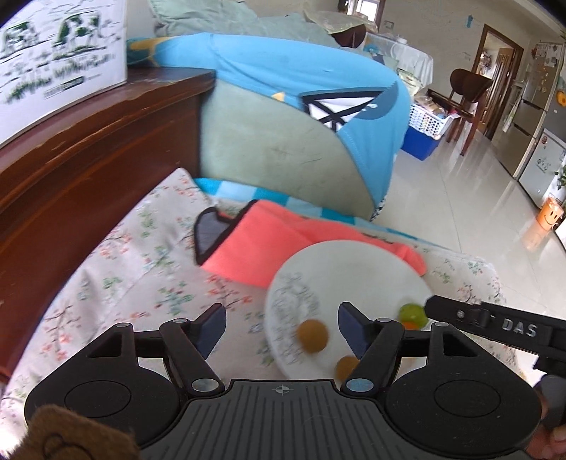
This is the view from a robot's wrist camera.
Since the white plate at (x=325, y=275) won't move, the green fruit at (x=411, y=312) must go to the left in the image to meet it.
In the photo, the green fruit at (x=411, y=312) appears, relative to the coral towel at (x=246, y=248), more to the right.
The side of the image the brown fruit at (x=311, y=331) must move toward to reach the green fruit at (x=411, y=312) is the right.
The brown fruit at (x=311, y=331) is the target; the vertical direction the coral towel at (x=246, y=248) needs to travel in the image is down.
